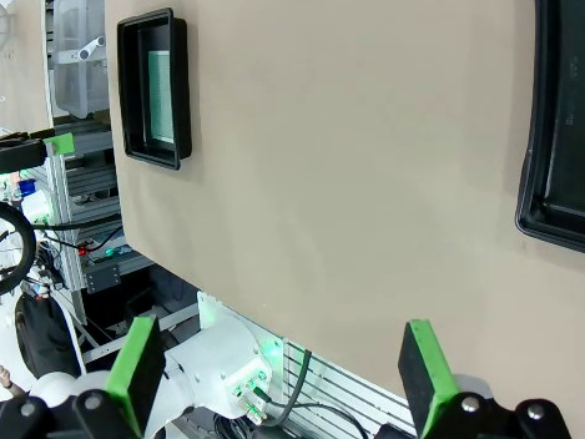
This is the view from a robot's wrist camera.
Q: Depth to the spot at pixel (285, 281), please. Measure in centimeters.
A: Approx. 47.3 cm
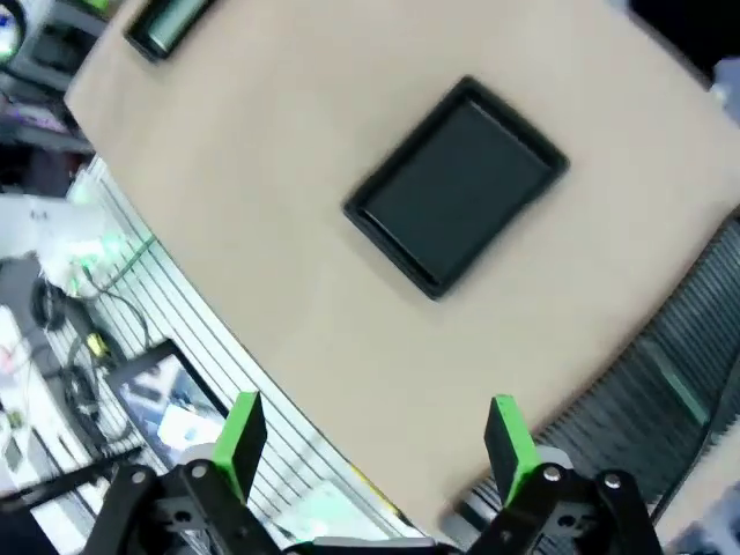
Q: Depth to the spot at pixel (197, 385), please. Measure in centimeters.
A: Approx. 65.3 cm
